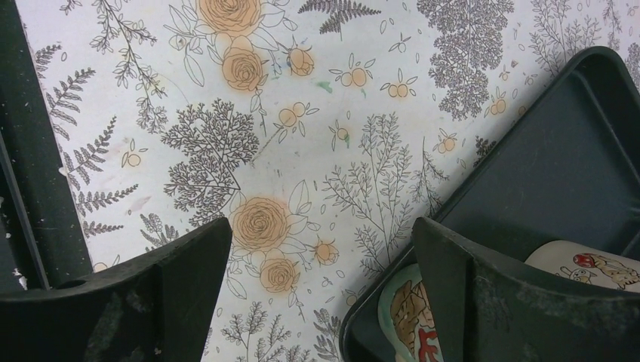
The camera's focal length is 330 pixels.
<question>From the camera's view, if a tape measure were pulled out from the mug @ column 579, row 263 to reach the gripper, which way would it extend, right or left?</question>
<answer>Left</answer>
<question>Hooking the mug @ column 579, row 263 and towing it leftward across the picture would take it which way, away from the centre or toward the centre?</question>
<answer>Toward the centre</answer>
